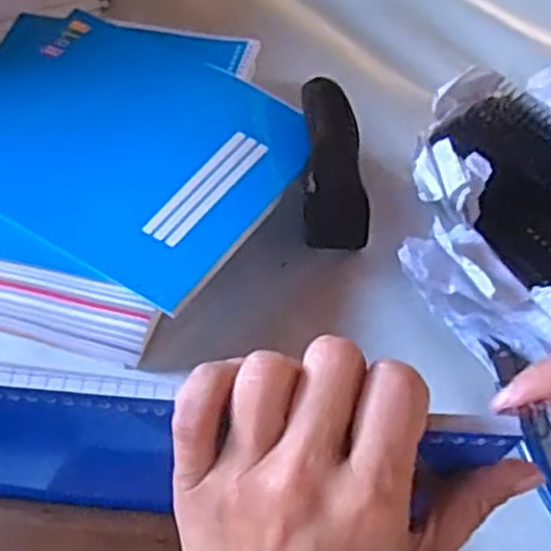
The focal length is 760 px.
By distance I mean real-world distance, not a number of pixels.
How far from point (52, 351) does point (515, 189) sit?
338 mm

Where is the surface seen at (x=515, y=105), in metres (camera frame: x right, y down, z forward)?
(0.172, -0.124, 0.597)

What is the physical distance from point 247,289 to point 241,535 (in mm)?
299

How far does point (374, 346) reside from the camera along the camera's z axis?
0.513m

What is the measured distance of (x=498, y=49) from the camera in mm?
679

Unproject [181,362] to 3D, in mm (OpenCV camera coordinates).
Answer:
(-66, 60, 519)

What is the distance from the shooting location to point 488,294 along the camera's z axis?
1.652 feet

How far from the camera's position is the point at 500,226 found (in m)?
0.548

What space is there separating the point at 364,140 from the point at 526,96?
11.8cm

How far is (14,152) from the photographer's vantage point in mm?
534

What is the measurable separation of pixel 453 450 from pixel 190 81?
401mm

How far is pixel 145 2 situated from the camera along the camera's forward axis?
0.722 metres

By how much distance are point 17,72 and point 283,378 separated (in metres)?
0.440

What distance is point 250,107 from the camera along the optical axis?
56.6 centimetres

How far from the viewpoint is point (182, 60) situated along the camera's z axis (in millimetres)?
590

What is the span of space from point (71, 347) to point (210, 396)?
285 mm

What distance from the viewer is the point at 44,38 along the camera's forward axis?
0.603 m

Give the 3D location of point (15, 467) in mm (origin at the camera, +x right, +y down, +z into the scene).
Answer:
(-109, 80, 304)
